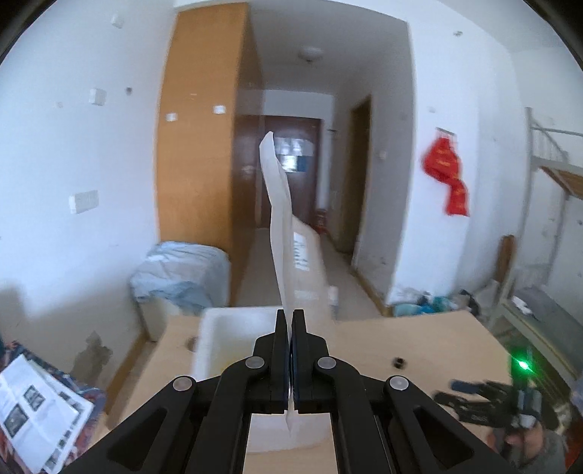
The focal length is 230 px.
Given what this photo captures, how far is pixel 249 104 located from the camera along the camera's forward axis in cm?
201.8

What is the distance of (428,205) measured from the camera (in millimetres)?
1531

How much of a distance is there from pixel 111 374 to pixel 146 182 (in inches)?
48.22

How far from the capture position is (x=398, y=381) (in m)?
0.060

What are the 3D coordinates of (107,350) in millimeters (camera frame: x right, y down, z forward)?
(-979, 573, 824)

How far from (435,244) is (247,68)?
2.137 m

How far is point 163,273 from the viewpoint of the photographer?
4.045 ft

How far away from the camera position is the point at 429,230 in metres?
1.588

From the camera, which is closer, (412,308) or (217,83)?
(217,83)

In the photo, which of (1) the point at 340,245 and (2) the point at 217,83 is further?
(1) the point at 340,245

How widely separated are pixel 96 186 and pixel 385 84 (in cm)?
232.5

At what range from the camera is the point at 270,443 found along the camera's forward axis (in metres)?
0.226

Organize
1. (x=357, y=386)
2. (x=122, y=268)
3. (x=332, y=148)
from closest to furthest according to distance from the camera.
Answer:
(x=357, y=386) < (x=122, y=268) < (x=332, y=148)

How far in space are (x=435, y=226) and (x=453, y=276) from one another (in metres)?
0.584

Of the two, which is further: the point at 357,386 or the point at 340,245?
the point at 340,245

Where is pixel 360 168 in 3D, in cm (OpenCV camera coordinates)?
(87.7, -87.6, 278.3)

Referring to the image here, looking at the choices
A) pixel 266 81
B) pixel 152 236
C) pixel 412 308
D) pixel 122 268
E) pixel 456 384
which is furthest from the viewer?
pixel 266 81

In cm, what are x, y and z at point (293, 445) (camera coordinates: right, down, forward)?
(0.4, 30.1, 23.6)

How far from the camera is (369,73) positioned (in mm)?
1988

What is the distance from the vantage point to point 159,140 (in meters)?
1.368

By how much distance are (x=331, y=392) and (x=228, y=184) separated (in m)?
1.572

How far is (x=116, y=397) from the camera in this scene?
2.533ft

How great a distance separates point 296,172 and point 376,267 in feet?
8.077
